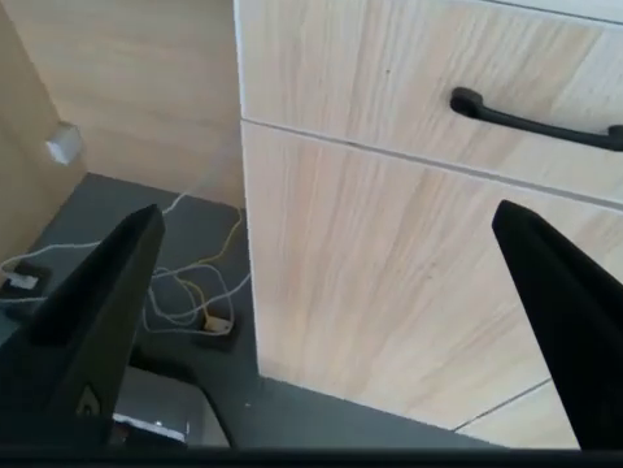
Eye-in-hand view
Where along the depth axis is the drawers near (432, 260), counting from the camera?
51.3 cm.
Where along the depth axis is point (207, 111), counting from the camera?
102.9 cm.
Where along the depth axis is point (194, 115), counting from the camera?
105.1 cm.
Where along the depth axis is point (444, 195), counting from the camera?
41.3 cm.
Where along the depth axis is point (444, 86), counting from the camera?
31.0 cm.
